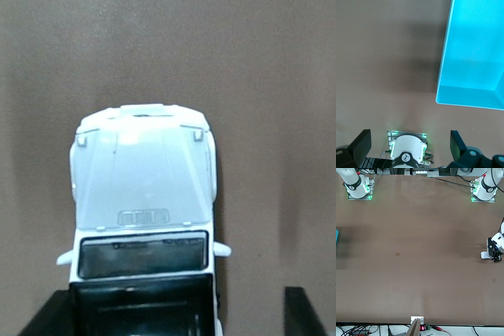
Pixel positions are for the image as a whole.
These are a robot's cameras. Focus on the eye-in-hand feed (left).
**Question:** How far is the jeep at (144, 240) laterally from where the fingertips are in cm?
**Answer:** Left: 1.0 centimeters

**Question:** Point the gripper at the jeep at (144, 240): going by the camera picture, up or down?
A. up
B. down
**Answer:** A. up

